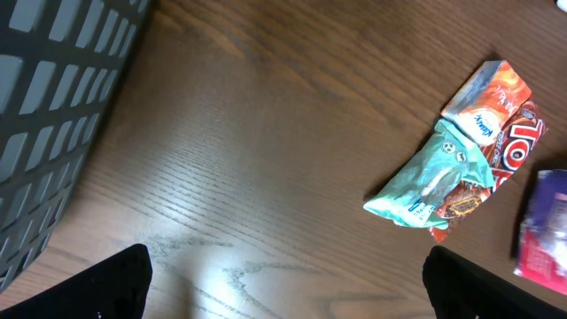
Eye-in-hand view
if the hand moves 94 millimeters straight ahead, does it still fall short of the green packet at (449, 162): yes
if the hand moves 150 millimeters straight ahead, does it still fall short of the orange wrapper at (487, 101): yes
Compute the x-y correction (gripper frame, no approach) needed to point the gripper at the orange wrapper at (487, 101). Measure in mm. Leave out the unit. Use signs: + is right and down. [199, -1]
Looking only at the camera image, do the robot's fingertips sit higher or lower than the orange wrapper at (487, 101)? lower
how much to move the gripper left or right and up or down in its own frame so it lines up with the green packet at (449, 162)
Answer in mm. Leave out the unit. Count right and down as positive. [162, 54]
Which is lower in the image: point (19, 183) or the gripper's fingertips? the gripper's fingertips
